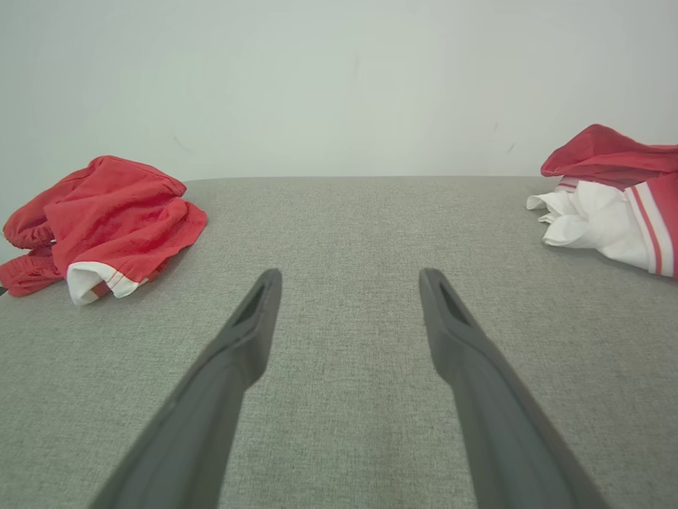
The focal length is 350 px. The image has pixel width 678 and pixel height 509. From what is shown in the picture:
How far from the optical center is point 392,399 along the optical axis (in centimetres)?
19.6

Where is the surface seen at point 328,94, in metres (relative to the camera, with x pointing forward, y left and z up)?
(0.590, 0.017, 0.270)

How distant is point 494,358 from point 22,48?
845 millimetres

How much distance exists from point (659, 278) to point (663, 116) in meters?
0.504

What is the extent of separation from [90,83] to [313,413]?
2.291 ft

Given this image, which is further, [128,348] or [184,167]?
[184,167]

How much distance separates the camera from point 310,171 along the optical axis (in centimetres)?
65.6

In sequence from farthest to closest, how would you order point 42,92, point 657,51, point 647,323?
point 42,92 > point 657,51 > point 647,323

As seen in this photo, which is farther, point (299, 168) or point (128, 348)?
point (299, 168)

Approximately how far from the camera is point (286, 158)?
2.121 feet

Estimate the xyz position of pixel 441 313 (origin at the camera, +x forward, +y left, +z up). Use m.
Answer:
(0.088, -0.027, -0.015)

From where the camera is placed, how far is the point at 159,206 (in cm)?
37.1

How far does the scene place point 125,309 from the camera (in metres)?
0.270

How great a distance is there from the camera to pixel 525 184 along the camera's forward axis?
42.0 cm

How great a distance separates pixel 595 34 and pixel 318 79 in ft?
1.434

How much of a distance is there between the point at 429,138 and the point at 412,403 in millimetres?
526

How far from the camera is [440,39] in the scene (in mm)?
539

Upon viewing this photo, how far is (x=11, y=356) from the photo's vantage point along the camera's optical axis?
24.1 cm

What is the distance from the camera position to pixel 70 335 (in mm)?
253

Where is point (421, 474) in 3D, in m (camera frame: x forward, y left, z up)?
(0.166, -0.042, -0.112)

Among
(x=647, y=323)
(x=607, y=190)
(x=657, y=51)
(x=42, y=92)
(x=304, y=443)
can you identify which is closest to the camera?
(x=304, y=443)

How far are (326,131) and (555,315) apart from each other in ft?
1.632

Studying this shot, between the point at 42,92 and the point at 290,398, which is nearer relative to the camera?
the point at 290,398
